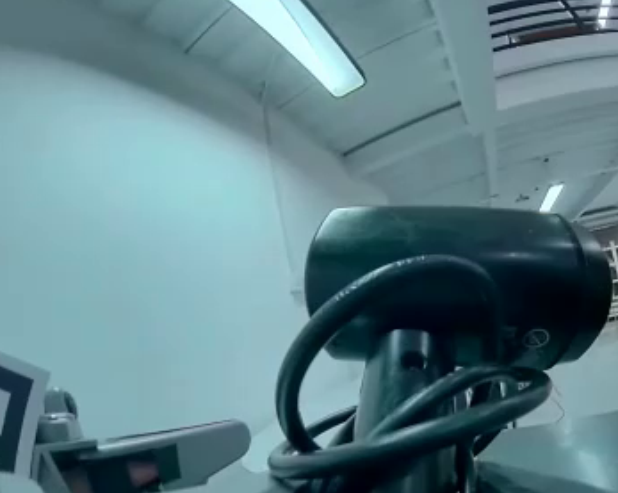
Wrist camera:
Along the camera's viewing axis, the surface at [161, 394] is 75.7 centimetres out.
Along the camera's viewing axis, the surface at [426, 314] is 9.4 centimetres out.
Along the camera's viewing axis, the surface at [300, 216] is 172.2 centimetres out.
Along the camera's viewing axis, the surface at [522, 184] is 325.8 centimetres out.
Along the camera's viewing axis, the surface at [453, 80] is 175.9 centimetres out.
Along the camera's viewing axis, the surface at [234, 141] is 148.4 centimetres out.
